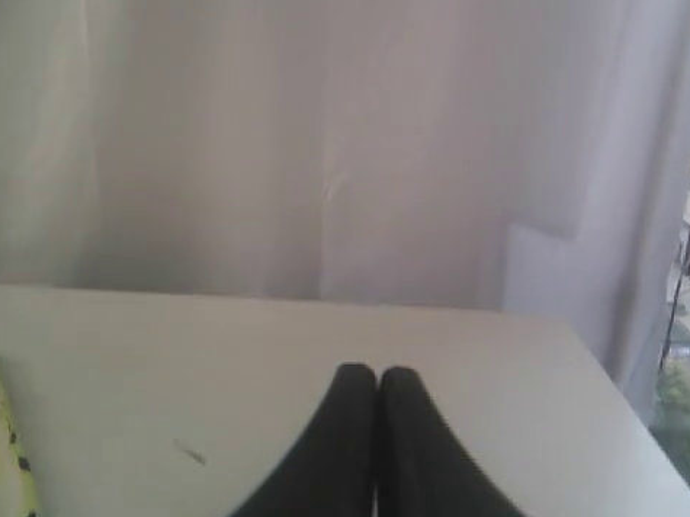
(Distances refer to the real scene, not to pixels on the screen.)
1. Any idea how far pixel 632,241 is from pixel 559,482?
0.420 m.
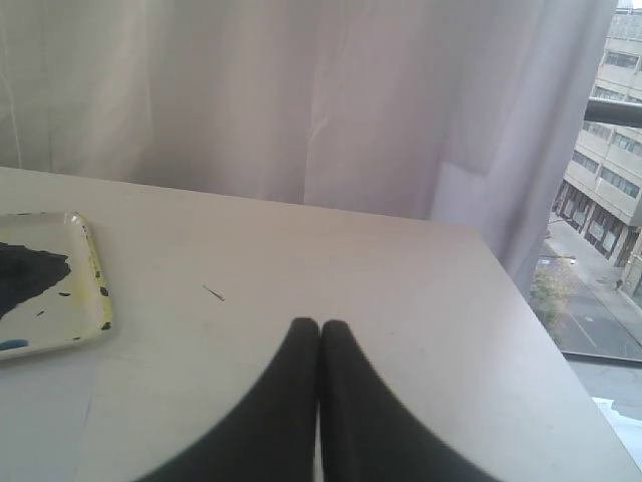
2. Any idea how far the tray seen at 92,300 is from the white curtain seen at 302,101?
0.422 m.
